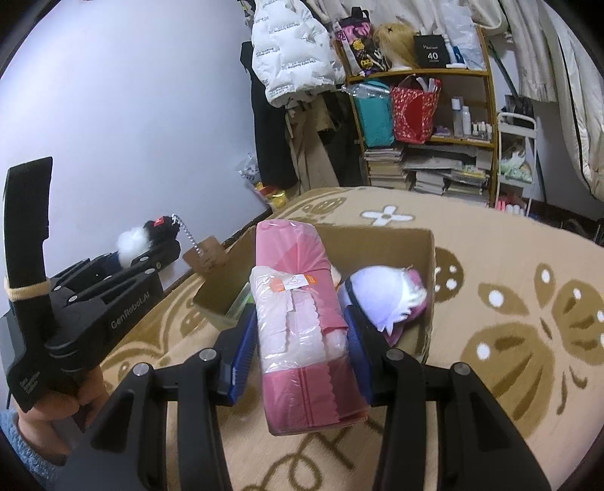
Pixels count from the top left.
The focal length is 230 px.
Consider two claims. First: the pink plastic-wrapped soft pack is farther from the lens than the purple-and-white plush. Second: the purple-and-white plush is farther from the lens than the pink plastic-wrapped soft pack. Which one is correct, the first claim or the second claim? the second claim
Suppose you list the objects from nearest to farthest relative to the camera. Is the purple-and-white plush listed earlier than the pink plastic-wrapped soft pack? no
